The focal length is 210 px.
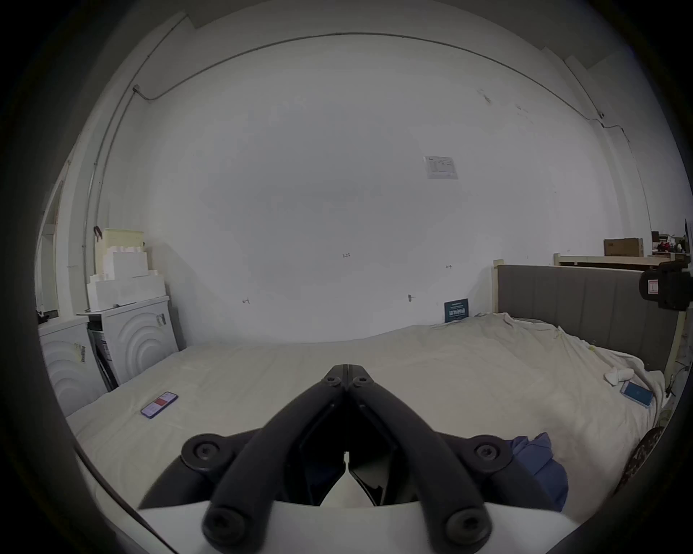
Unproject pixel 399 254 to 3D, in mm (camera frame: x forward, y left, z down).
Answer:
(1144, -300, -135)

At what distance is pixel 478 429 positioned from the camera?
0.325m

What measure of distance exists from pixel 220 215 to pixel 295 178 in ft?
1.779

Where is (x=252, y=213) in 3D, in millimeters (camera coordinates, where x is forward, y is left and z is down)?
(1115, 572, -387)

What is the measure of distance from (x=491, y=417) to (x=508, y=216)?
137.5 centimetres

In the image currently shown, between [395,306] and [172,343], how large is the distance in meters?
1.500

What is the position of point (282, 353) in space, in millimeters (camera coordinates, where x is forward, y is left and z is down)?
(959, 328, 387)

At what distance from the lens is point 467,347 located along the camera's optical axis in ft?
2.403

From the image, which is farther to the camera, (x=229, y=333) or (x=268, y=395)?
(x=229, y=333)

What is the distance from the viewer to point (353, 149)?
1.095 meters

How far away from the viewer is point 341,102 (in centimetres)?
106.3

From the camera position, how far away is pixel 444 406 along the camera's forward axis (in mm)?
445

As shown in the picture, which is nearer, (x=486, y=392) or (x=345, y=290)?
(x=486, y=392)

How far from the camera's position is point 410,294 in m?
1.159

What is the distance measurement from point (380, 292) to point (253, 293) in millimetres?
756

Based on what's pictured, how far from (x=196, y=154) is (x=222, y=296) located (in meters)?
1.093

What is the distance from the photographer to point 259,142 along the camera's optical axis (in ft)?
3.532

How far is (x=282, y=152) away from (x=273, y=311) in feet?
3.251

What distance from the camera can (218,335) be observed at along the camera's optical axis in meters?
1.169

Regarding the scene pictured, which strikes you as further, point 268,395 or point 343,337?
point 343,337

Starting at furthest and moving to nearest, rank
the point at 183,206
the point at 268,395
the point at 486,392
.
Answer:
the point at 183,206 > the point at 268,395 > the point at 486,392

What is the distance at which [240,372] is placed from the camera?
746 mm

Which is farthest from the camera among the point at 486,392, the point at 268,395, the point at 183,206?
the point at 183,206
